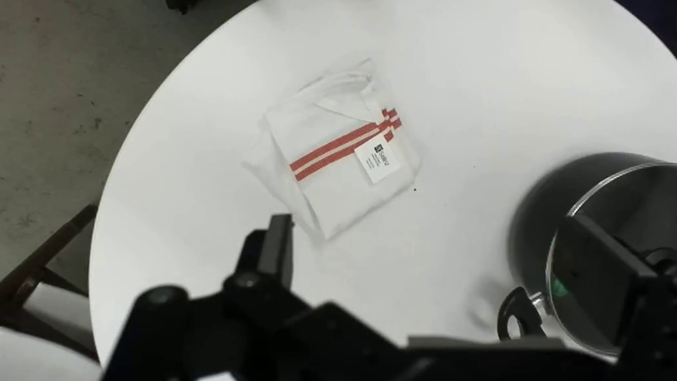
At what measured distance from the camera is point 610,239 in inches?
5.53

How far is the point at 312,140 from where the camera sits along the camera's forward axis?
599mm

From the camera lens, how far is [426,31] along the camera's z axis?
580 millimetres

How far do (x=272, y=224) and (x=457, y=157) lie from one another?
51.1 centimetres

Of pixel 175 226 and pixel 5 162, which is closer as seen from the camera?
pixel 175 226

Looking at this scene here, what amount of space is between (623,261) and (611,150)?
22.18 inches

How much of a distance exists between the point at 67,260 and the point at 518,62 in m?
1.346

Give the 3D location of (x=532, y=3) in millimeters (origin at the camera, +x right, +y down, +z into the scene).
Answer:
(237, -229, 585)

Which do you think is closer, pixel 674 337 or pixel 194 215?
pixel 674 337

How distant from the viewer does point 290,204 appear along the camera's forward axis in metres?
0.618

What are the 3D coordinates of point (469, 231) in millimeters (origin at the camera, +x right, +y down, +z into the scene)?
(175, 55, 647)

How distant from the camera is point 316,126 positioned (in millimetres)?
595

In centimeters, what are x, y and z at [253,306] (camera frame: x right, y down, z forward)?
(-1.9, 2.5, 10.6)

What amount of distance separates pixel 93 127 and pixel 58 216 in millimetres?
285

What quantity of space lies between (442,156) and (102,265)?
463mm

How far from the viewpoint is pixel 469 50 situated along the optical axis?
59.1cm

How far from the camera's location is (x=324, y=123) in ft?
1.951

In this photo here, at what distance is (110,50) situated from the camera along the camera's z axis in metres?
1.294

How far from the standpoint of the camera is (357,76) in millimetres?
584

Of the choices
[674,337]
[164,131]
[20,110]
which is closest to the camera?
[674,337]

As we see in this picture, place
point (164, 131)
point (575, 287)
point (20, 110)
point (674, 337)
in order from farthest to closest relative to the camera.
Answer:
1. point (20, 110)
2. point (164, 131)
3. point (575, 287)
4. point (674, 337)

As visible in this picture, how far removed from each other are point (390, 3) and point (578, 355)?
535mm

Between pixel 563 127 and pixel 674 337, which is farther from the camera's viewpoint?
pixel 563 127
